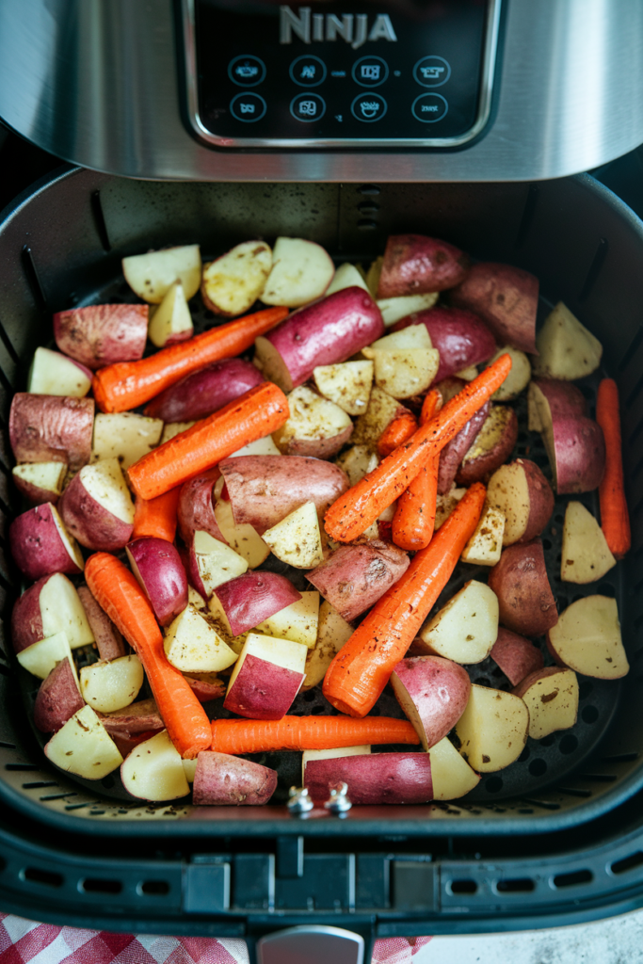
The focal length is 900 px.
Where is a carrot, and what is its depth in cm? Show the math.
Location: (399, 615)
Edge pixels: (335, 708), (484, 488)
Size in the image = √((484 − 335)² + (708 − 488)²) = 266 px
Actual size ≈ 8.6 cm
Depth = focal length × actual size / size in the image = 900 × 8.6 / 266 = 29.1 cm
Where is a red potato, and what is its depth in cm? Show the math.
Location: (318, 336)
Edge pixels: (259, 369), (376, 305)
Size in the image = √((376 − 259)² + (369 − 305)²) = 133 px
Actual size ≈ 4.7 cm
Depth = focal length × actual size / size in the image = 900 × 4.7 / 133 = 31.8 cm
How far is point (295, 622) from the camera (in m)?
0.293
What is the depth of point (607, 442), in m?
0.315
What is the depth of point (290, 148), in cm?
26.0
